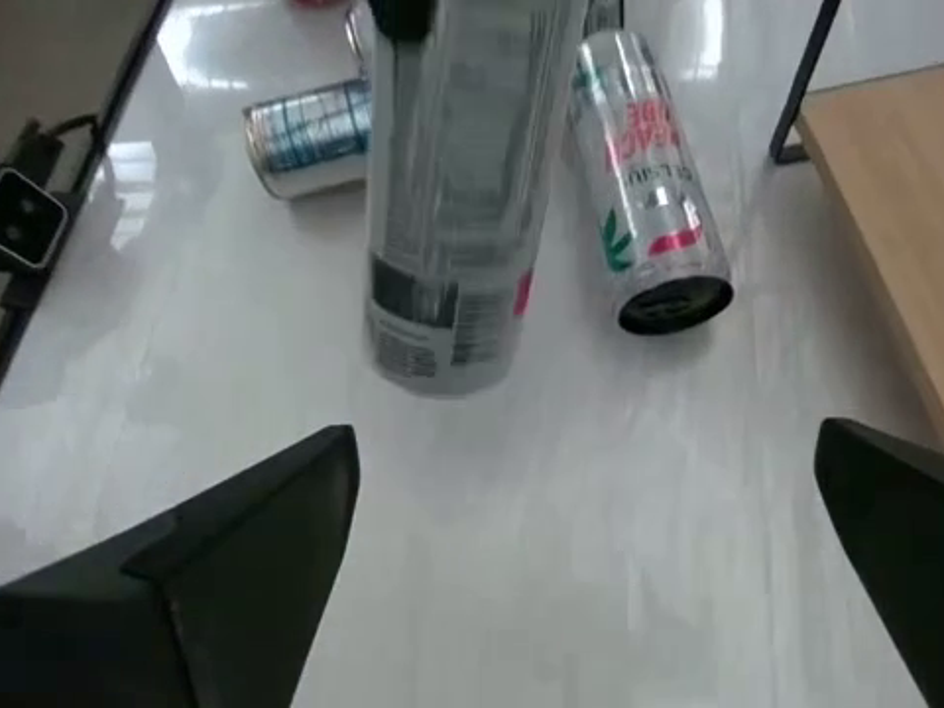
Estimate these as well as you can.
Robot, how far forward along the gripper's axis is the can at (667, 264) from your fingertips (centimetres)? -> 17.7
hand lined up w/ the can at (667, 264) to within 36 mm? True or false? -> false
